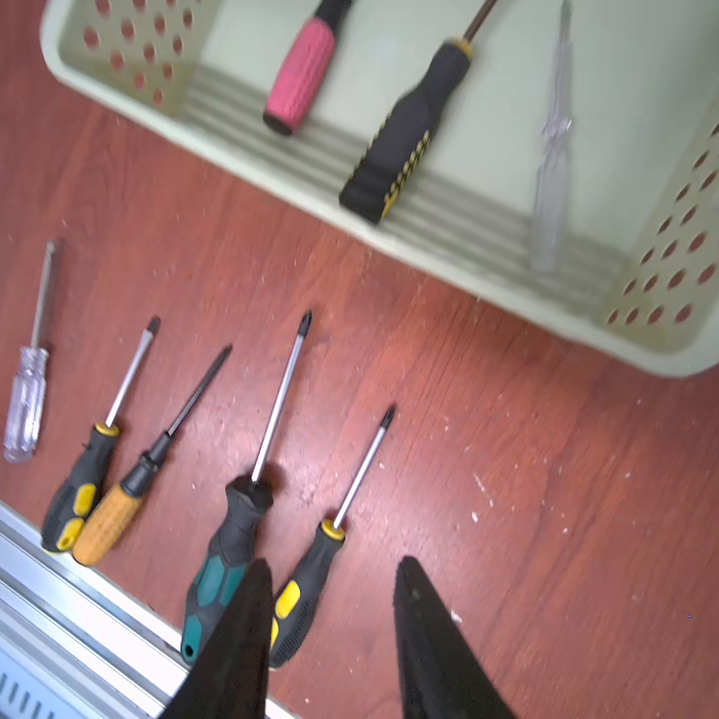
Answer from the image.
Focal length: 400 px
Is the gripper's aim off the black-and-yellow flat-blade screwdriver at (389, 160) by no more than 4 centimeters?
=> No.
Is the gripper's aim off the pink-handled screwdriver at (310, 56) by no more than 5 centimeters?
=> No.
Exercise: find the lateral displacement from the fingertips to the yellow-handled screwdriver at (110, 520). [cm] Roughly is fine. Number only. Use signs: + is right.
=> -14
Robot self-check: advance 10 centimeters in gripper direction; still short of the pink-handled screwdriver at (310, 56)?
=> Yes.
How much further along its pointing direction must the tool tip go to reach the level of the yellow-handled screwdriver at (110, 520)? [cm] Roughly is fine. Number only.
=> 12
